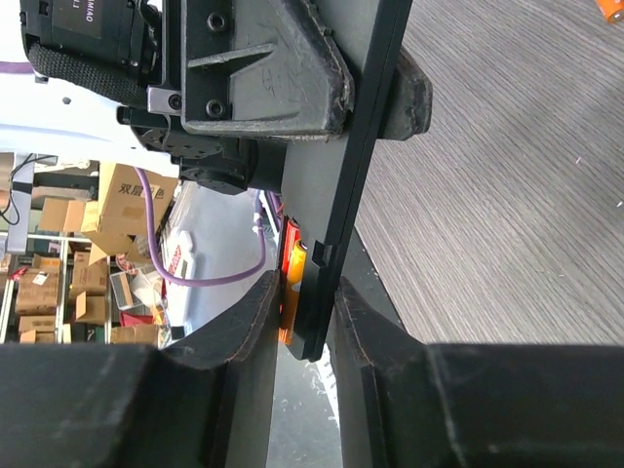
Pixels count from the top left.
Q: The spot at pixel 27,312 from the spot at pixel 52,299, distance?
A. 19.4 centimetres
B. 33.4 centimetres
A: A. 19.4 centimetres
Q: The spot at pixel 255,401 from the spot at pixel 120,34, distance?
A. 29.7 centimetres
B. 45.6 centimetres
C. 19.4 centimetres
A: C. 19.4 centimetres
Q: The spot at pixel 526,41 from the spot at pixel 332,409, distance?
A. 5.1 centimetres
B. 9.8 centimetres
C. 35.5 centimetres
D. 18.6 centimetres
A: C. 35.5 centimetres
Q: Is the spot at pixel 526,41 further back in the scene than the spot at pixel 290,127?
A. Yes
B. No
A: A. Yes
